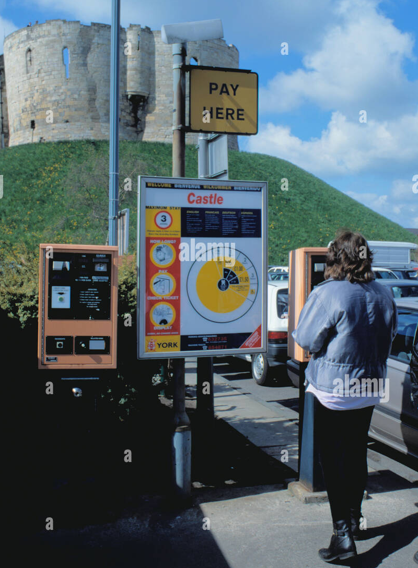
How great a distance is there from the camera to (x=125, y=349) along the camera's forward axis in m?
4.57

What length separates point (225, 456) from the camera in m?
5.04

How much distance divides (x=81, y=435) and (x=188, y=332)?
1.28 metres

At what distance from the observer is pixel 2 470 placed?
448 centimetres

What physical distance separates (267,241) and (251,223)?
0.64 feet

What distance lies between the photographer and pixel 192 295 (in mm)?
4185

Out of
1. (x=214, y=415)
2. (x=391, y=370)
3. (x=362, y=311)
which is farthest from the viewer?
(x=214, y=415)

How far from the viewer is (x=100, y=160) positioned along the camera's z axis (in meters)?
35.0

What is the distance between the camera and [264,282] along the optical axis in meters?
4.35

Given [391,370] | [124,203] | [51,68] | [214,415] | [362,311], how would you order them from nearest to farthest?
[362,311] < [391,370] < [214,415] < [124,203] < [51,68]

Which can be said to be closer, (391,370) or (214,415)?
(391,370)

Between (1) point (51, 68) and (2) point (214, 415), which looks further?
(1) point (51, 68)

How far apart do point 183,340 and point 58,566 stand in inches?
65.6

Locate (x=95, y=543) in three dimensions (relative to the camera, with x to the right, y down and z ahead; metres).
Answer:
(-0.71, 1.63, 3.49)

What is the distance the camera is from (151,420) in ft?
16.1

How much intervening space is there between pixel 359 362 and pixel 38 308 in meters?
2.43

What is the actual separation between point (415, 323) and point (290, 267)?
60.9 inches

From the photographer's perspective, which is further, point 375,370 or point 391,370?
point 391,370

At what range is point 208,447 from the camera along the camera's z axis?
5215 millimetres

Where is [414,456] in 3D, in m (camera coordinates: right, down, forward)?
(1.63, 1.37, 4.44)

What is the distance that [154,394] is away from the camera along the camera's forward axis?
4792 mm

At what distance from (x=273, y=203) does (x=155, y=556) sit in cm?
4405

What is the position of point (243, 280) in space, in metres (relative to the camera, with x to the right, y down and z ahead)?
(0.27, -0.03, 4.34)
